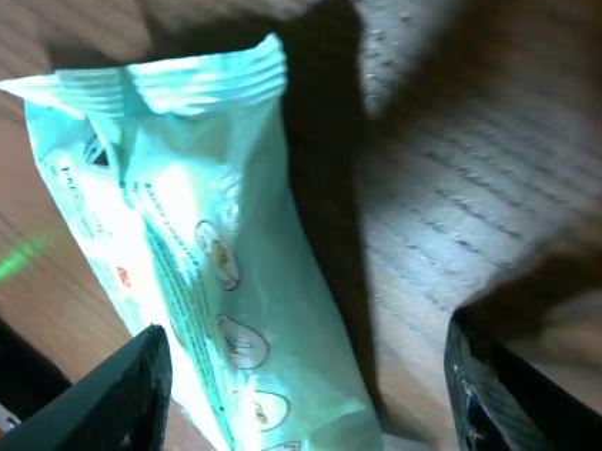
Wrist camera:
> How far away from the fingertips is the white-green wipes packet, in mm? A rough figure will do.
51 mm
